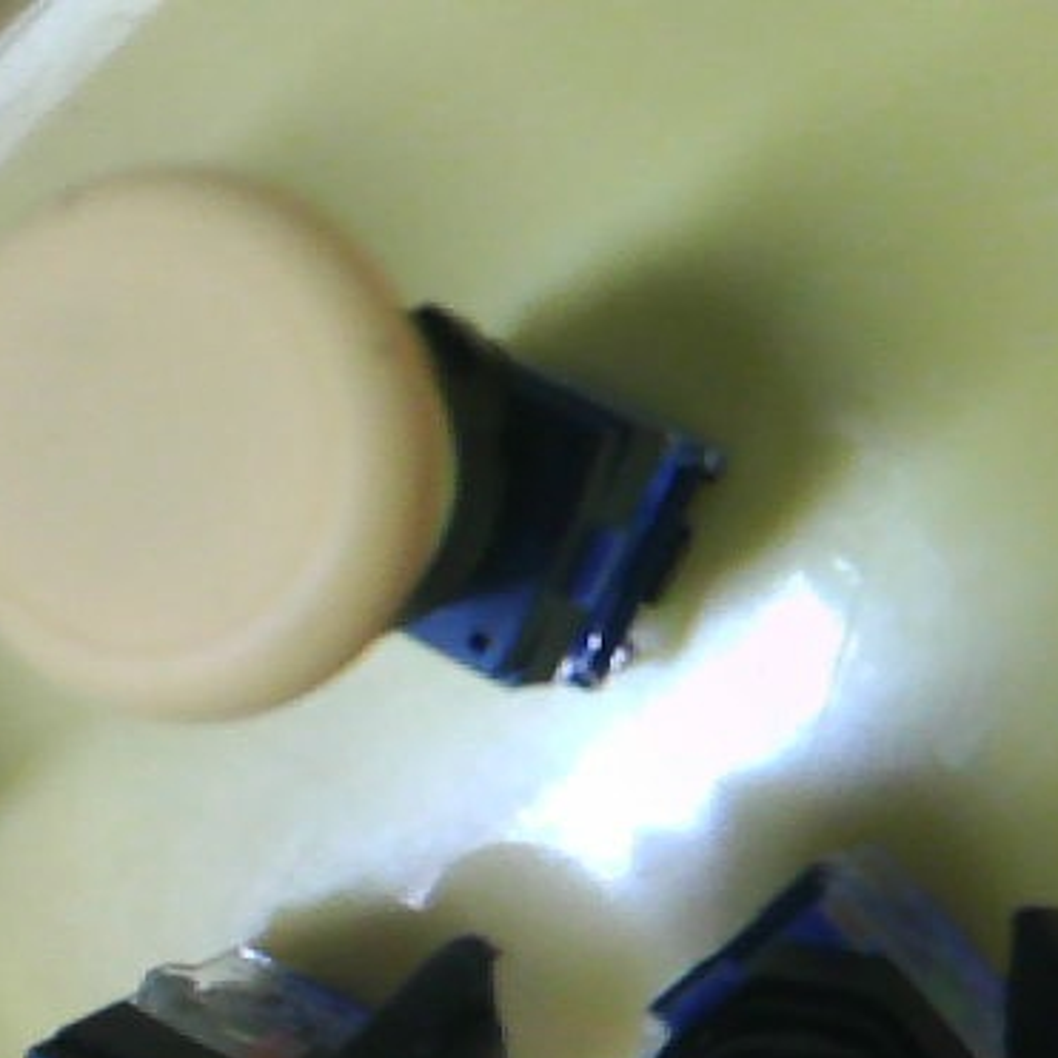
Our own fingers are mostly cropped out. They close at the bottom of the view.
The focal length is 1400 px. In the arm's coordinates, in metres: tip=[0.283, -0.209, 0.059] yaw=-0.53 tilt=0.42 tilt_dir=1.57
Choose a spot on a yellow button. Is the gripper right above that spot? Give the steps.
Yellow button: at (189, 471)
Spot straight below the gripper: (777, 1036)
Error right in the picture ≈ -0.031 m
Error up in the picture ≈ 0.045 m
Picture right, in the arm's axes = (cos(yaw), sin(yaw)) = (cos(-0.53), sin(-0.53)) = (0.863, -0.506)
Picture up, in the arm's axes = (-sin(yaw), cos(yaw)) = (0.506, 0.863)
Move = error right × picture right + error up × picture up = -0.031 × (0.863, -0.506) + 0.045 × (0.506, 0.863) = (-0.004, 0.055) m
New position = tip + move = (0.283, -0.209) + (-0.004, 0.055) = (0.279, -0.154) m
Length of the move = √((-0.004)² + 0.055²) = 0.055 m
Lined up (within 0.02 m)? 0.055 ≥ 0.02, so no
